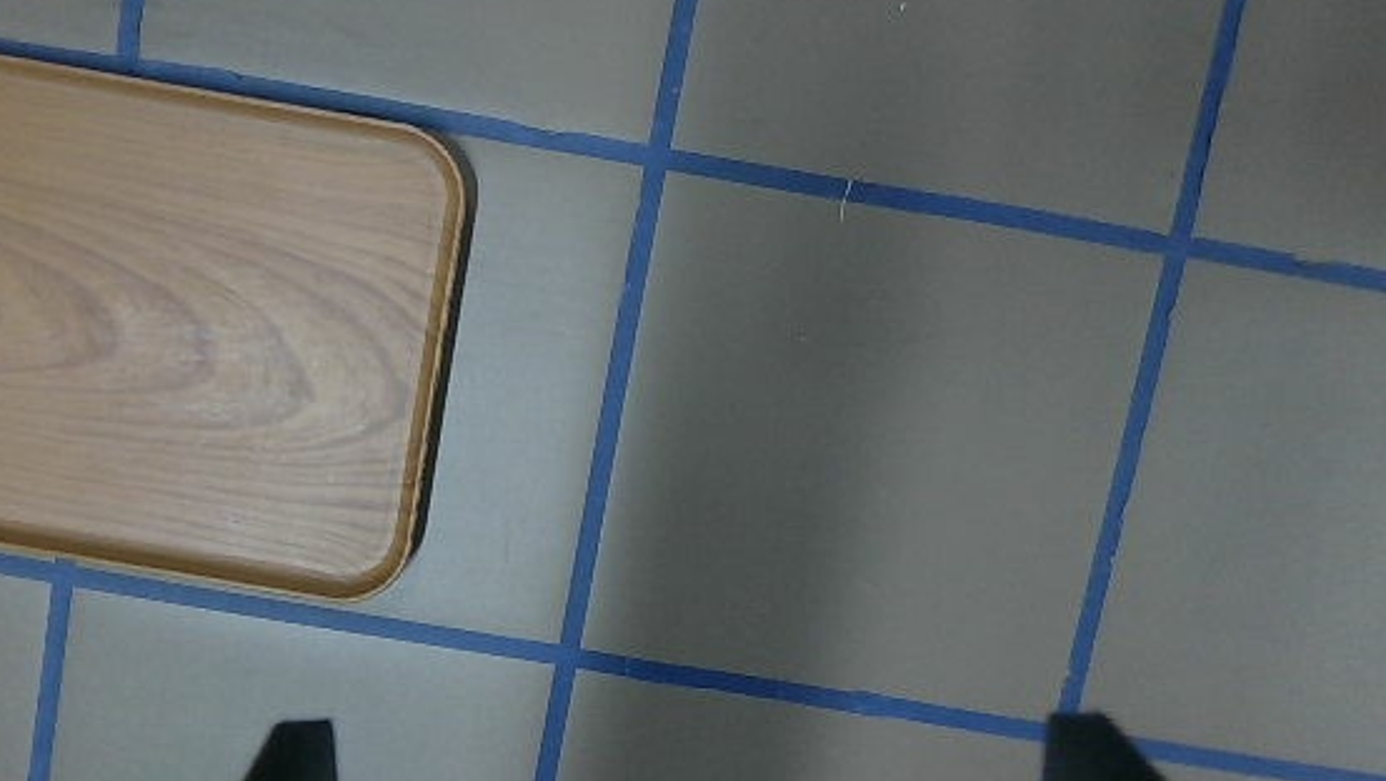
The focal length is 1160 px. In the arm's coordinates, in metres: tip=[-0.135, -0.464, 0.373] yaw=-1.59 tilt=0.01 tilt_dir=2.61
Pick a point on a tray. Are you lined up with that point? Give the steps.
Tray: at (111, 309)
Going straight down, the gripper lands at: (622, 359)
Gap right in the picture: about -0.234 m
Gap up in the picture: about 0.026 m
Picture right, in the arm's axes = (cos(yaw), sin(yaw)) = (cos(-1.59), sin(-1.59)) = (-0.019, -1.000)
Picture up, in the arm's axes = (-sin(yaw), cos(yaw)) = (1.000, -0.019)
Move = gap right * picture right + gap up * picture up = -0.234 * (-0.019, -1.000) + 0.026 * (1.000, -0.019) = (0.030, 0.234) m
New position = tip + move = (-0.135, -0.464) + (0.030, 0.234) = (-0.105, -0.230) m
Length of the move = sqrt(0.030^2 + 0.234^2) = 0.236 m
Lined up (within 0.02 m)? 0.236 >= 0.02, so no
